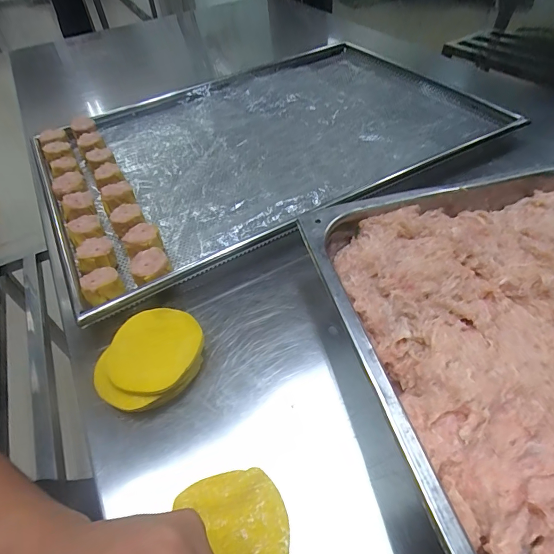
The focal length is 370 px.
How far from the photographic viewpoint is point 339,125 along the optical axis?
59.1 cm

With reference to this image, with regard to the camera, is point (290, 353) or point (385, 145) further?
point (385, 145)

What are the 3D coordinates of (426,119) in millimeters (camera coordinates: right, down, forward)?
(231, -245, 578)

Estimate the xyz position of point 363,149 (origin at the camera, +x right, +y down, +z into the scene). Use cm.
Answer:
(12.3, -18.0, 53.0)

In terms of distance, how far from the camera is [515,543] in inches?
8.31

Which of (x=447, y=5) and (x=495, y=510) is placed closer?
(x=495, y=510)

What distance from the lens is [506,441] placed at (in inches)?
9.43

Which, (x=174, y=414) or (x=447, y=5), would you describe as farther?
(x=447, y=5)

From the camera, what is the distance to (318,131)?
0.585 metres

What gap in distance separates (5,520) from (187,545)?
11.7 cm

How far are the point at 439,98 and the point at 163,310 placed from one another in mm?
567

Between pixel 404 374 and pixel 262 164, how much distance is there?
14.23 inches

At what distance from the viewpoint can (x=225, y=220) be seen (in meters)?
0.461

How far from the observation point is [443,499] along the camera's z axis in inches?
7.53

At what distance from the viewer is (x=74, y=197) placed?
463 millimetres

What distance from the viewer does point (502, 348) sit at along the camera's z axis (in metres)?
0.279

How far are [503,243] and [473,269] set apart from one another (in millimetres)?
37

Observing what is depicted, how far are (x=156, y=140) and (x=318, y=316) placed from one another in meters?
0.432

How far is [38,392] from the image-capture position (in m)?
1.109

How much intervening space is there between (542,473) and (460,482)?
5.0cm

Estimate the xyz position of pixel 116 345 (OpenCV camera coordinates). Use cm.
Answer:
(-13.7, 5.9, 32.1)

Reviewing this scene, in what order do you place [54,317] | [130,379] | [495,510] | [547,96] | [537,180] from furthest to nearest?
1. [547,96]
2. [54,317]
3. [537,180]
4. [130,379]
5. [495,510]

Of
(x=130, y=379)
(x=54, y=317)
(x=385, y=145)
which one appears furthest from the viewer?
(x=54, y=317)
